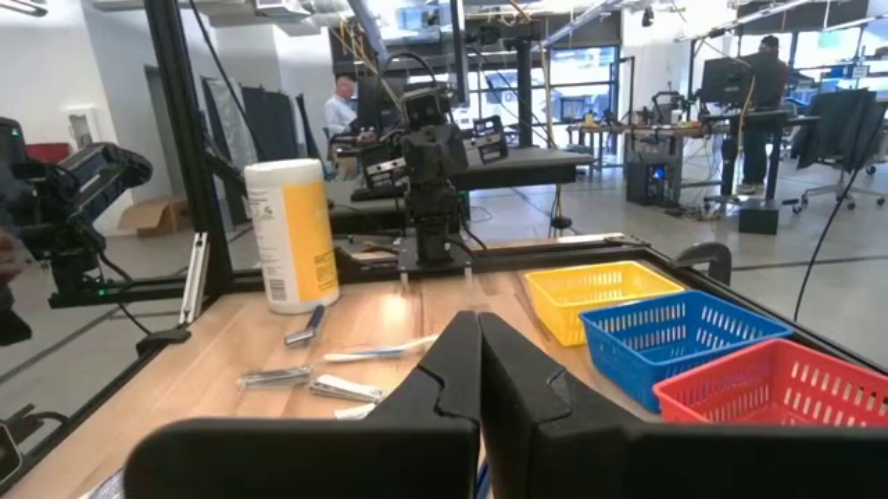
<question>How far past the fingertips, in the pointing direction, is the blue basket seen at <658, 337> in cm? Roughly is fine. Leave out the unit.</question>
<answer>33</answer>
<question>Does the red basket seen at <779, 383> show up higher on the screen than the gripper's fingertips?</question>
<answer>no</answer>
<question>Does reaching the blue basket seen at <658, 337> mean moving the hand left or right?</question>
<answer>right</answer>
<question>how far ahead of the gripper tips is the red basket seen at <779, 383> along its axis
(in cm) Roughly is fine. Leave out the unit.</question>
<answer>22</answer>
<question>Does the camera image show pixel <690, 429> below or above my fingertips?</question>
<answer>below</answer>
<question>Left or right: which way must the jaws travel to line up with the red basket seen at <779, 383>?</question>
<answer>right</answer>
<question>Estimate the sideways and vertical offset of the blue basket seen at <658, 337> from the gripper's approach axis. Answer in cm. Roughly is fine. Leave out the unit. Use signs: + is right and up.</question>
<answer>23, -20</answer>
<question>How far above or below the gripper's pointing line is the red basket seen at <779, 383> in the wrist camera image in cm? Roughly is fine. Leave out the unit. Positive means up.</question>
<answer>-18</answer>
